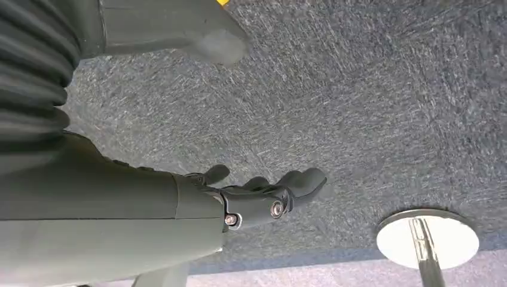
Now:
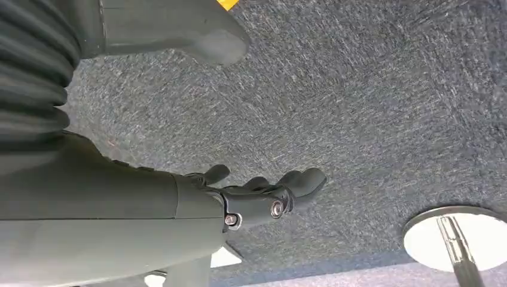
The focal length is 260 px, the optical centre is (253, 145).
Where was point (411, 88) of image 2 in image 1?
[394, 96]
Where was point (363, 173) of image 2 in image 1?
[344, 173]
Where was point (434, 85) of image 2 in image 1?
[416, 95]
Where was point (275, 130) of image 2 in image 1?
[263, 126]
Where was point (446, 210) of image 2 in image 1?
[417, 212]
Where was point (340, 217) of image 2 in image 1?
[319, 213]
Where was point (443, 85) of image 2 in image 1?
[424, 96]
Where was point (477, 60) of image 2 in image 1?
[456, 75]
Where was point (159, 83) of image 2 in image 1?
[149, 71]
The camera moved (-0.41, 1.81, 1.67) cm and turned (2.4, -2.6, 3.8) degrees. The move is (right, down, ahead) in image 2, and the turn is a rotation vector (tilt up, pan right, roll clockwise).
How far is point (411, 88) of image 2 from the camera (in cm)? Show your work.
Match in image 1: (394, 96)
Lens distortion: small
With the camera's turn undone = (394, 96) rotated by (-2.4, 2.6, -3.8) degrees = (405, 96)
Shift in y = 96 - 88 = 8 px, too small to triangulate
Estimated depth ≈ 64.7 cm
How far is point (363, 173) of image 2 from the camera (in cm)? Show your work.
Match in image 1: (344, 173)
Lens distortion: small
With the camera's turn undone = (344, 173) rotated by (-2.4, 2.6, -3.8) degrees = (360, 178)
Shift in y = 178 - 173 = 5 px, too small to triangulate
Estimated depth ≈ 83.9 cm
